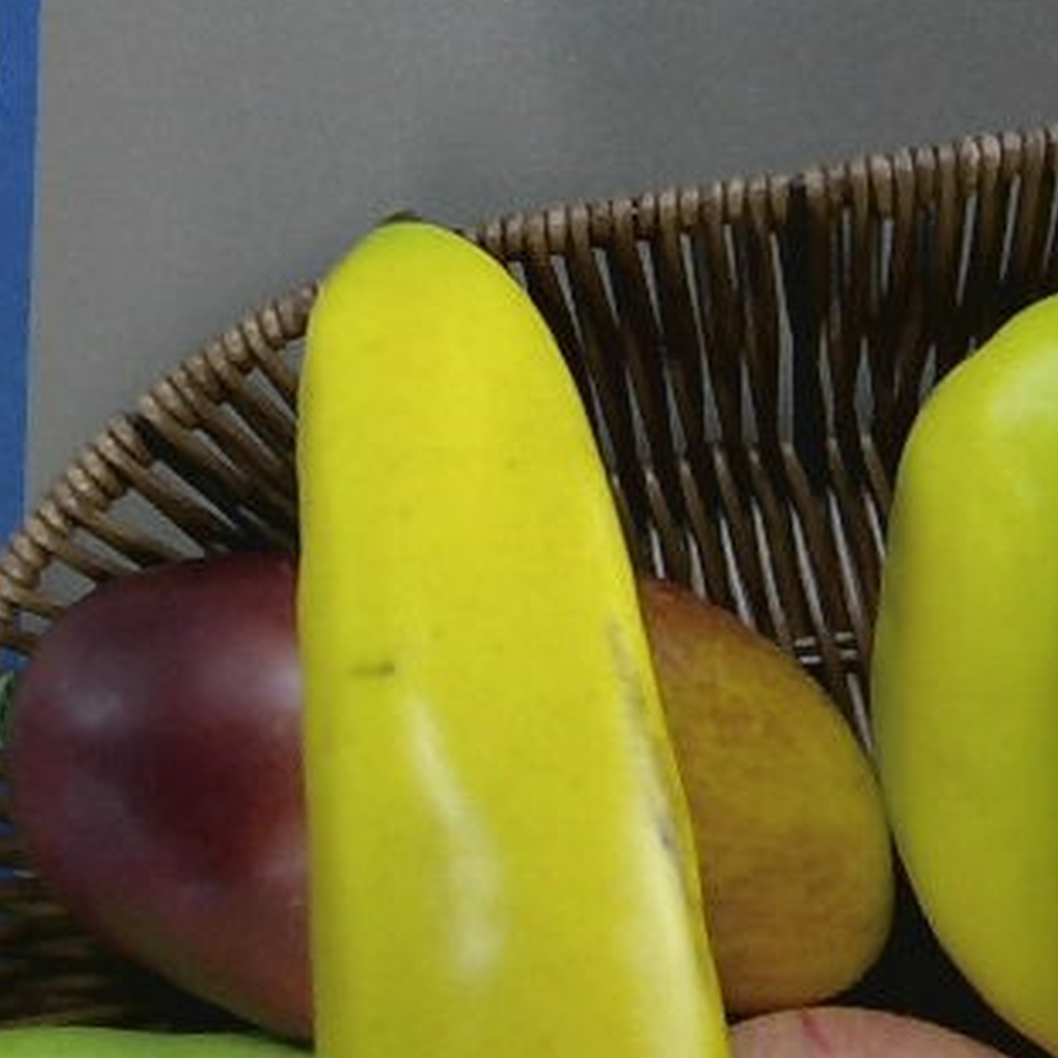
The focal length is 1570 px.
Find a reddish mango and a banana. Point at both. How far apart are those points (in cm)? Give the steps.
Reddish mango: pixel (158, 780), depth ≈ 20.8 cm
Banana: pixel (481, 807), depth ≈ 14.7 cm
Difference across the image ≈ 4.2 cm
Depth difference = 20.8 - 14.7 = 6.1 cm
Total distance = sqrt(difference across the image^2 + depth difference^2) = sqrt(4.2^2 + 6.1^2) = 7.4 cm
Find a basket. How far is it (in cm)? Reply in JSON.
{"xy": [739, 246], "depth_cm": 23.2}
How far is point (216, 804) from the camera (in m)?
0.205
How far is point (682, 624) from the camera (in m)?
0.208
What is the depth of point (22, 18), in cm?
30.4
